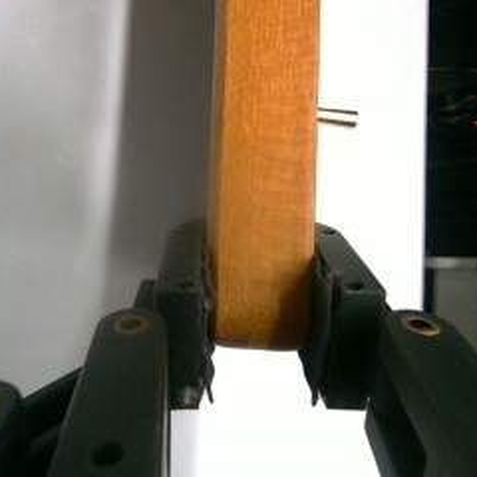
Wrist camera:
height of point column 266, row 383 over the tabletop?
0.000 meters
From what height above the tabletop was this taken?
0.139 meters
